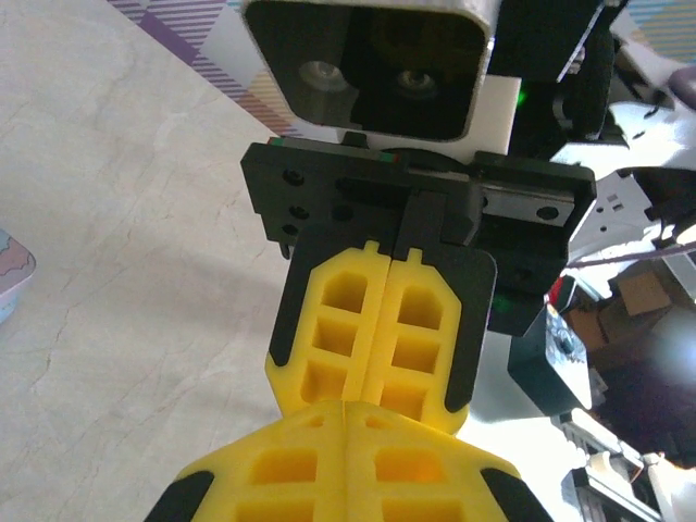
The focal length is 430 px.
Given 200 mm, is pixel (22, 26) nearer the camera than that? nope
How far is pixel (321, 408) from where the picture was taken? 8.5 cm
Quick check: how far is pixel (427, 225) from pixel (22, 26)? 55.2 cm
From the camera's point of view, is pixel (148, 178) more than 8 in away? yep
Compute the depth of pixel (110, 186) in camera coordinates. 42.4 cm
